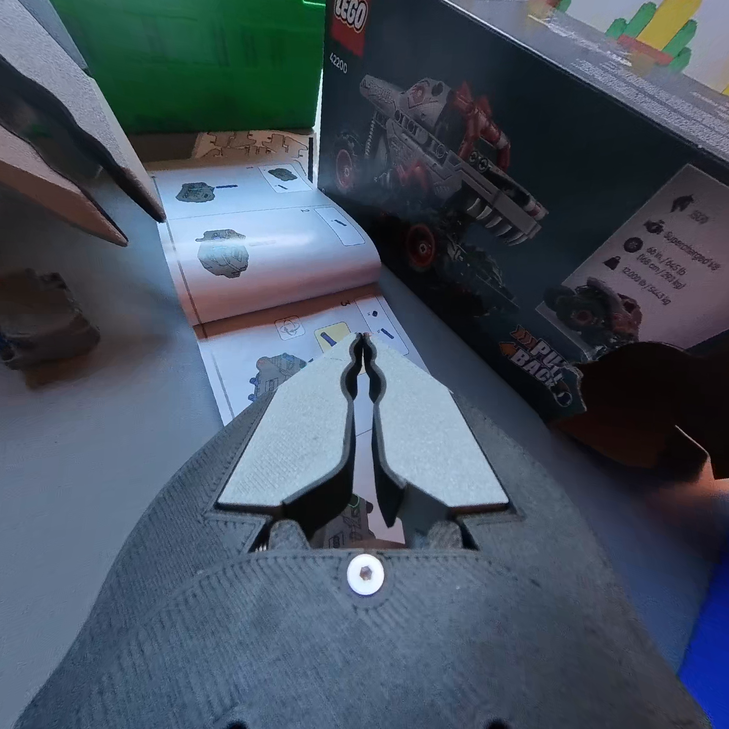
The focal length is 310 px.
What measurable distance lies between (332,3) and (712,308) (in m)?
0.240

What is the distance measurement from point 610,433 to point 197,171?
0.366m

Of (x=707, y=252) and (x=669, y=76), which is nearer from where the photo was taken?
(x=707, y=252)

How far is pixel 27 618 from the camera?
0.385 feet

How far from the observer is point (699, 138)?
4.09 inches

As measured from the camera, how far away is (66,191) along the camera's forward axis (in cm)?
13.8

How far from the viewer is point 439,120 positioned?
0.518 ft

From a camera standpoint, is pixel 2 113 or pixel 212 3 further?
pixel 212 3

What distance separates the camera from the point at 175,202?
0.208 m

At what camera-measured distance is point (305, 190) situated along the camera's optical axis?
0.264 metres

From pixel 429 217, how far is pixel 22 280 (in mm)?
228

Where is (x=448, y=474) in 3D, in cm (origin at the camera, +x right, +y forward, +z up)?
(1.9, 7.1, -2.6)

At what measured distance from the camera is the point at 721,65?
177 millimetres

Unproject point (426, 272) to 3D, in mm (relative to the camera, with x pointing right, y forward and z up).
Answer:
(44, 218, 65)

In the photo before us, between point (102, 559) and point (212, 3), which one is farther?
point (212, 3)

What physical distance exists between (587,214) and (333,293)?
148 millimetres

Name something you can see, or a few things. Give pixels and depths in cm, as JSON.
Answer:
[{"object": "brown brick assembly", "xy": [43, 324], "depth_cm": 15.2}, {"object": "booklet", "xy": [268, 252], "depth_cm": 18.7}, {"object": "set box", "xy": [493, 197], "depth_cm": 15.6}, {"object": "green bin", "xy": [189, 63], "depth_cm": 24.4}]

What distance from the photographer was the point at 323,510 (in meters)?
0.071
